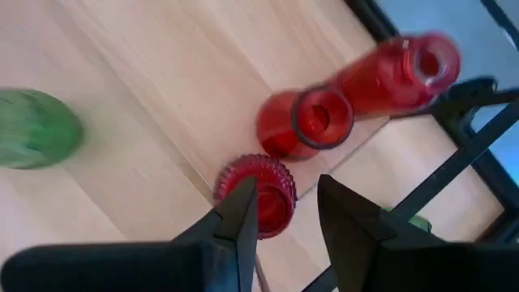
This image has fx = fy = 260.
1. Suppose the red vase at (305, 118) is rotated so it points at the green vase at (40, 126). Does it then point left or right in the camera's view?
Left.
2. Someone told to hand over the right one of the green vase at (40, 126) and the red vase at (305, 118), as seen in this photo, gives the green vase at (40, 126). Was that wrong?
Yes.
